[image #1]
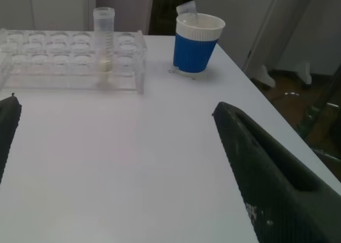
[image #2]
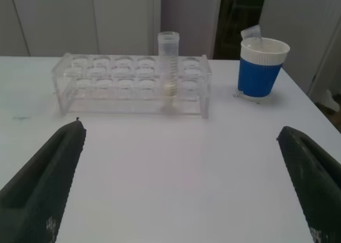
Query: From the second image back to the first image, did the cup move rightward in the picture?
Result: no
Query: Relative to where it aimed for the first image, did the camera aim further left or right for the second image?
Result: left
